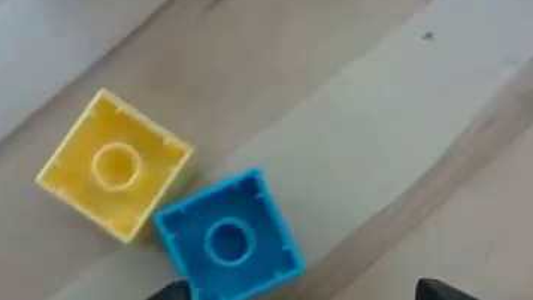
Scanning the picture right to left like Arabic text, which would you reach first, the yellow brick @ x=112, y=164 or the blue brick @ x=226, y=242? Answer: the blue brick
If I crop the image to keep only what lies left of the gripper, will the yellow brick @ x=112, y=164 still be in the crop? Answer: yes
